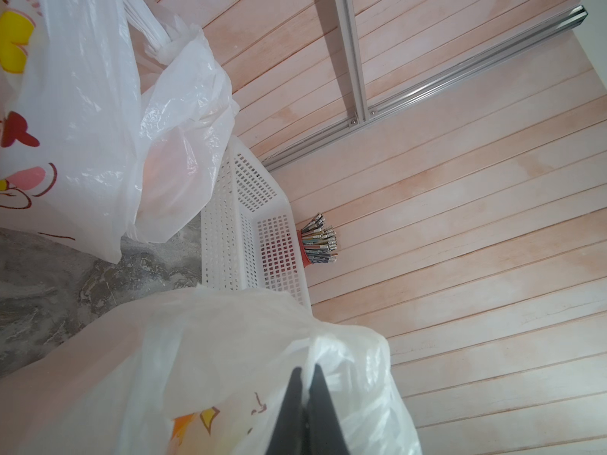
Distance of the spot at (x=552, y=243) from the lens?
597 mm

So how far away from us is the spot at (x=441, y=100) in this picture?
717 mm

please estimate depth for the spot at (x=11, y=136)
146 mm

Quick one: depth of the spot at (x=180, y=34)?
261 mm

